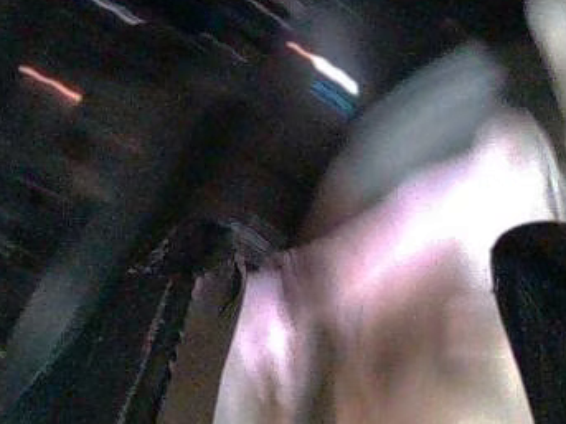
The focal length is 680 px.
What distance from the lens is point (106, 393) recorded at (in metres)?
0.065

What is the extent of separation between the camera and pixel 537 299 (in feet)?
0.295

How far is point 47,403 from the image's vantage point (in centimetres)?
6.5

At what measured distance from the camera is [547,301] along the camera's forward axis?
87mm

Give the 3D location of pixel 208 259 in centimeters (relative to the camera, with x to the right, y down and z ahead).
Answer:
(-0.9, 0.6, 8.4)

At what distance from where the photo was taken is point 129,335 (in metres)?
0.070

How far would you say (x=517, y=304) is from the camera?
9.8cm

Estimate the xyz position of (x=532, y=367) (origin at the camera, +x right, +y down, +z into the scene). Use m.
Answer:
(0.036, 0.022, 0.095)

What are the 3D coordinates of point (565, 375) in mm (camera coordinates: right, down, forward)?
(35, 20, 82)

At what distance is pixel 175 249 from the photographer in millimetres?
84

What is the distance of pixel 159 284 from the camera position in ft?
0.252

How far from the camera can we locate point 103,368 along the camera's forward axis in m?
0.067
